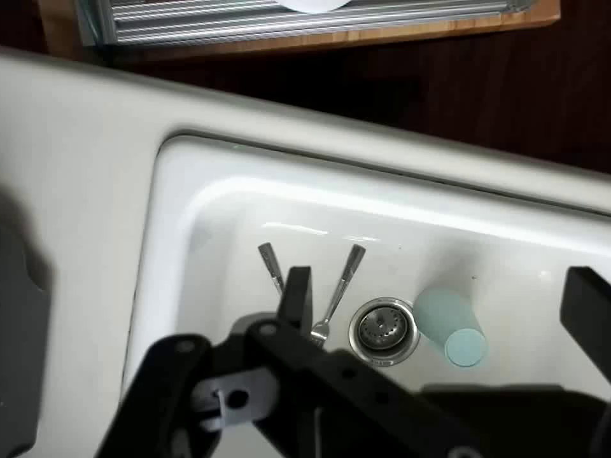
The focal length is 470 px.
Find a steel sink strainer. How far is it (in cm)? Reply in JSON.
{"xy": [382, 336], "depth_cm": 76.6}
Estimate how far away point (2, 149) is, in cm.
47.3
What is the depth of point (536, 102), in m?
1.493
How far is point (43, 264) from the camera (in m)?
0.490
